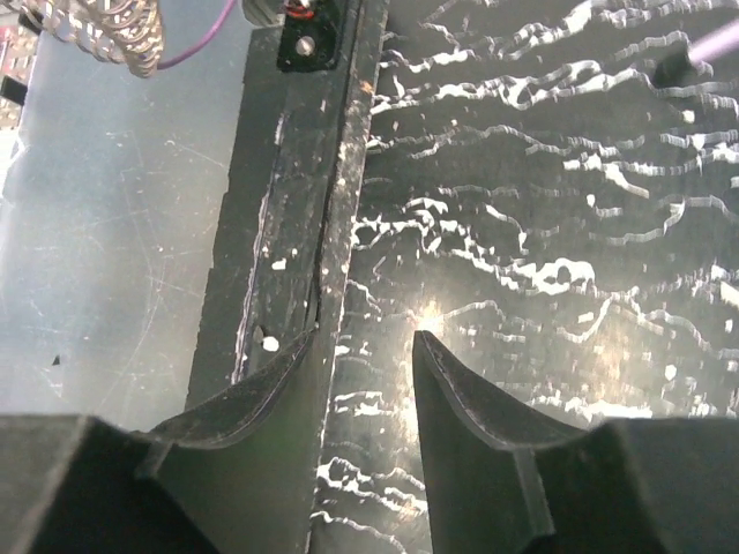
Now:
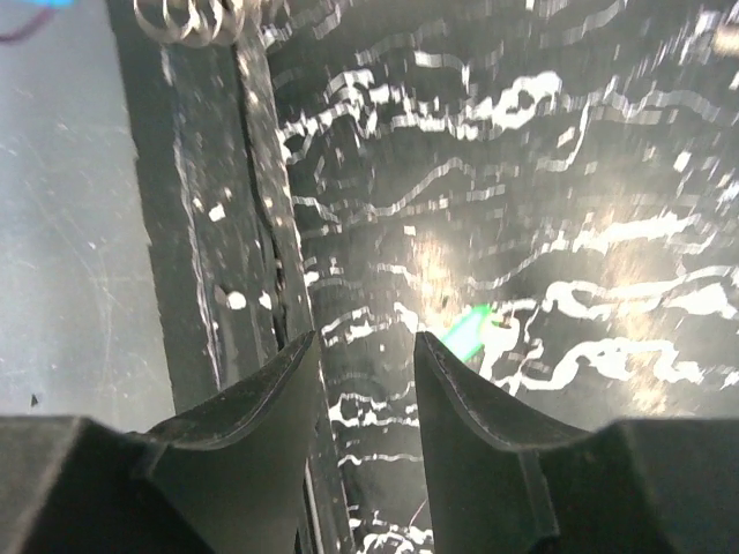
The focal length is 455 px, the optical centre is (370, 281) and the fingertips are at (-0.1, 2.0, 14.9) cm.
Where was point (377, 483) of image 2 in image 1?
[339, 543]
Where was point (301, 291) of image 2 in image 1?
[328, 356]
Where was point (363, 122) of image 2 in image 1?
[427, 241]
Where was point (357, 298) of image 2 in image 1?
[375, 382]
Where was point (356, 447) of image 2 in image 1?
[331, 506]
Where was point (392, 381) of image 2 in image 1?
[381, 461]
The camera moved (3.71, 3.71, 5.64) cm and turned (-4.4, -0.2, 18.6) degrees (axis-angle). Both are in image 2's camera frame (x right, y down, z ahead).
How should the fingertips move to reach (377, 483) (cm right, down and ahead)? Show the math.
Match in image 1: (339, 543)
Lens distortion: small
With the camera's turn undone = (339, 543) rotated by (4.4, 0.2, -18.6) degrees = (418, 495)
Parallax in x = 418 − 377 = 41 px
Pixels from centre = 418 − 370 = 48 px
Depth = (focal length × move right − pixels from centre × move ahead) / parallax = (455 × 3.71 − 48 × 5.64) / 41 = (1688.05 − 270.72) / 41 = 1417.33 / 41 = 34.6 cm
Right of the camera = (x − centre x) × depth / focal length = (377 − 370) × 34.6 / 455 = 0.5 cm
Down from the camera = (y − centre y) × depth / focal length = (483 − 281) × 34.6 / 455 = 15.4 cm
Offset = (right, down, depth) − fingertips = (0.5, 15.4, 34.6) − (-0.1, 2.0, 14.9) = (0.6, 13.4, 19.7) cm
Would closing now pinch that exact spot? no
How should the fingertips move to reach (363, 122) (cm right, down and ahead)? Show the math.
Match in image 1: (427, 241)
Lens distortion: small
With the camera's turn undone = (427, 241) rotated by (4.4, 0.2, -18.6) degrees = (408, 189)
Parallax in y = 189 − 122 = 67 px
Pixels from centre = 189 − 281 = -92 px
Depth = (focal length × move down − pixels from centre × move ahead) / parallax = (455 × 3.71 − (-92) × 5.64) / 67 = (1688.05 − (-518.88)) / 67 = 2206.93 / 67 = 32.9 cm
Right of the camera = (x − centre x) × depth / focal length = (363 − 370) × 32.9 / 455 = -0.5 cm
Down from the camera = (y − centre y) × depth / focal length = (122 − 281) × 32.9 / 455 = -11.5 cm
Offset = (right, down, depth) − fingertips = (-0.5, -11.5, 32.9) − (-0.1, 2.0, 14.9) = (-0.4, -13.5, 18.0) cm
Would closing now pinch that exact spot? no
